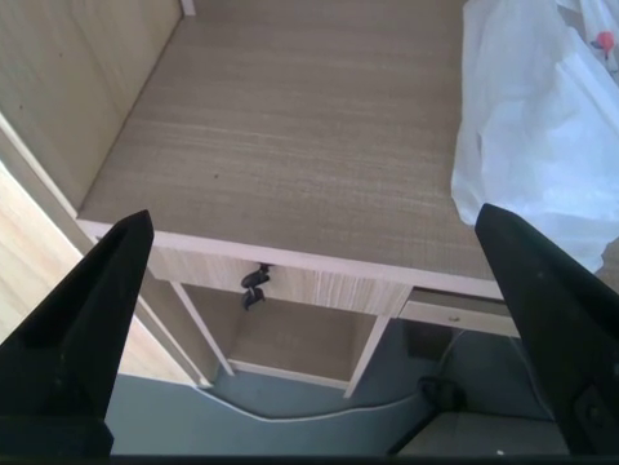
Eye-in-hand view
is the camera less than 0.2 m away from the small black handle seen at 253,280
(A) No
(B) Yes
-> A
If I'm looking through this camera, how far away is the tabletop seen at 286,116?
(A) 0.829 m
(B) 0.446 m
-> B
As seen in the photo, which lies farther from the camera: the point at 276,123 or the point at 102,380?
(A) the point at 276,123
(B) the point at 102,380
-> A
How far does the point at 363,243 lie from the point of view of this shot?
(A) 0.365 m
(B) 0.240 m
(C) 0.557 m
-> A
Looking at this photo, what's the depth of the point at 142,376?
(A) 0.892 m
(B) 0.560 m
-> A
Guess how far the point at 508,265 is from the lens.
(A) 0.117 m
(B) 0.451 m
(C) 0.229 m
(D) 0.888 m
-> A
If I'm looking through this camera, how far away is the point at 7,302?
(A) 1.100 m
(B) 0.783 m
(C) 1.546 m
(D) 0.558 m
-> D
Distance, the tabletop seen at 286,116 to the small black handle seen at 253,280?
(A) 0.294 m
(B) 0.107 m
(C) 0.486 m
(D) 0.177 m
-> D
